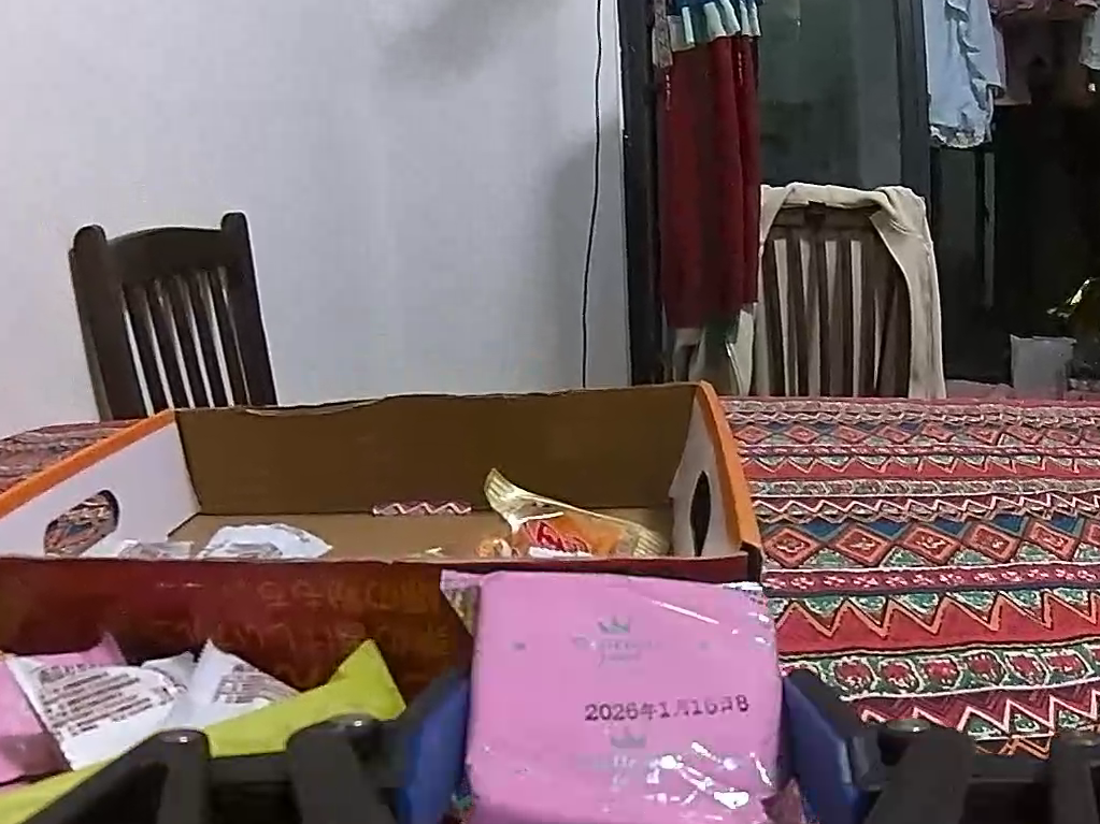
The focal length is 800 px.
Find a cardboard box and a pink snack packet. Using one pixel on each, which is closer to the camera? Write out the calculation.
Cardboard box: pixel (655, 456), depth ≈ 44.1 cm
Pink snack packet: pixel (625, 698), depth ≈ 12.6 cm
Compare the depths: 12.6 < 44.1
Answer: pink snack packet
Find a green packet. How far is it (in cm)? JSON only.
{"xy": [356, 689], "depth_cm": 20.0}
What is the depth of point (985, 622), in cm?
31.2
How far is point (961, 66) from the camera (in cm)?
212.3
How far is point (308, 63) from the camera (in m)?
1.377
